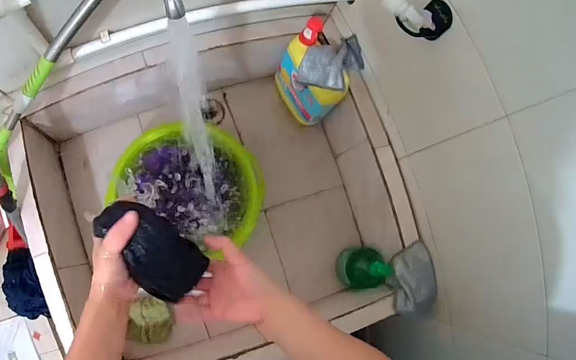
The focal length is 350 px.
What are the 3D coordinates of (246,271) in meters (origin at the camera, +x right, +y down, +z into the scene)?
(-0.048, 0.107, 0.393)

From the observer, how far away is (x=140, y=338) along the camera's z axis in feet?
1.98

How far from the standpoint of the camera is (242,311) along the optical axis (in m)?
0.39

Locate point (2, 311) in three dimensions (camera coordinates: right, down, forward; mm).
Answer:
(-1041, 446, 880)

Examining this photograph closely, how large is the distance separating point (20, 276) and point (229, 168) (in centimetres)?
65.3

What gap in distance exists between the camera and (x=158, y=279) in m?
0.35

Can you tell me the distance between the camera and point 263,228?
29.18 inches

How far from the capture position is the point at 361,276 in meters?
0.68

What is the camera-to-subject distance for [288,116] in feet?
2.62

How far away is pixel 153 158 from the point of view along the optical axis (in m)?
0.61

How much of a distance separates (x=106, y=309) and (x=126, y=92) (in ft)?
1.47

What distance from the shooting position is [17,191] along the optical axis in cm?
46.3

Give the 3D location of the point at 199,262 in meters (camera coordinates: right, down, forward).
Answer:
(-0.103, 0.095, 0.383)

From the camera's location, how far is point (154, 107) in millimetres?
699

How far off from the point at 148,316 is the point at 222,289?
0.31m

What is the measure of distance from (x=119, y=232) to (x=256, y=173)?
358 mm

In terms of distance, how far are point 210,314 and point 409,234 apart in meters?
0.40
